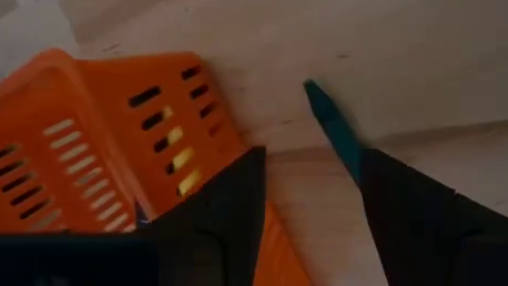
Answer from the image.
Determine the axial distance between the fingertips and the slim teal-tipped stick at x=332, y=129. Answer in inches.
0.6
